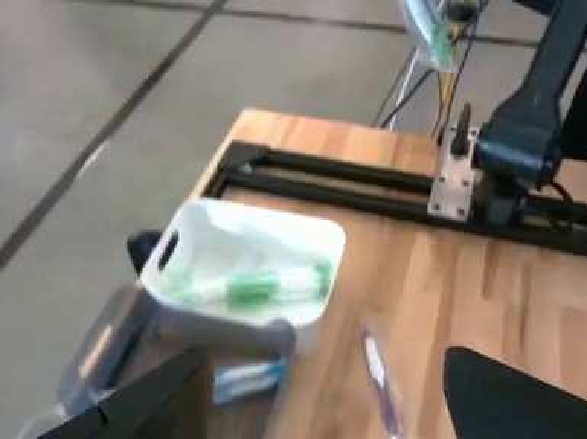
What's the remaining forward stroke to the toothbrush located at (x=377, y=368)?
Answer: The toothbrush located at (x=377, y=368) is 35.9 cm ahead.
quick check: the toothbrush located at (x=377, y=368) left or right of the tool tip
Answer: From what I can see, right.
In the wrist-mounted camera's picture, how far above or below the tool's aim does the toothbrush located at (x=377, y=368) appear?
Answer: Move 20.9 cm down.
